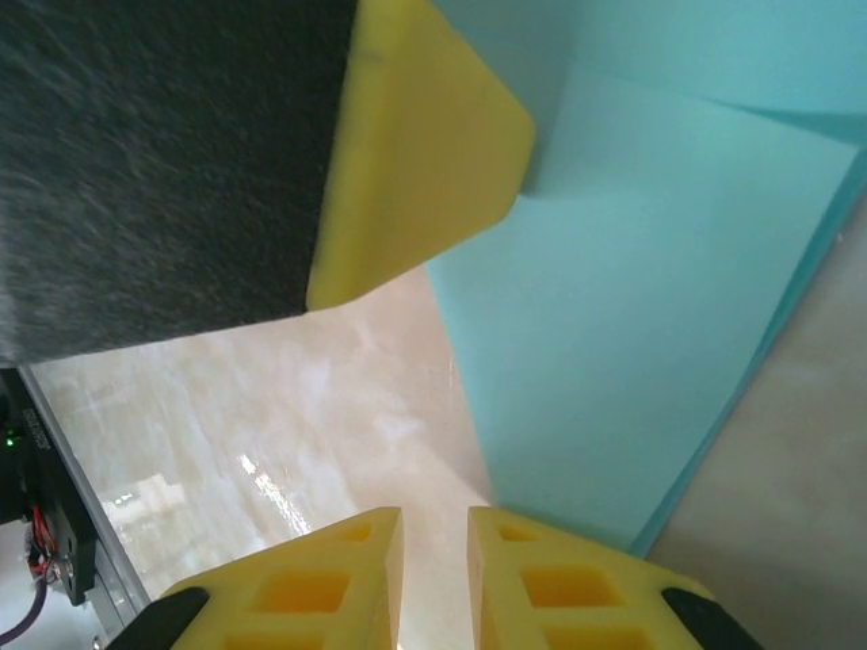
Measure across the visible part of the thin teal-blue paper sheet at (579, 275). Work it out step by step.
Real span ~ 7.1 cm
Opposite edges: (494, 490), (658, 77)
Span in pixels = sqrt((658 - 494)**2 + (490 - 77)**2) = 444 px
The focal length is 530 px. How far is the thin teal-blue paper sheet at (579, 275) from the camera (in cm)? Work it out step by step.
Distance = focal length * real span / span in pixels = 530 * 7.1 / 444 = 8.5 cm
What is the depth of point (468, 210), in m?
0.073
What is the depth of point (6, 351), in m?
0.042
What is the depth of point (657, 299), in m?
0.074
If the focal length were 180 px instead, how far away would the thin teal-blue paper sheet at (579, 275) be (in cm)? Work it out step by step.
Distance = focal length * real span / span in pixels = 180 * 7.1 / 444 = 2.9 cm
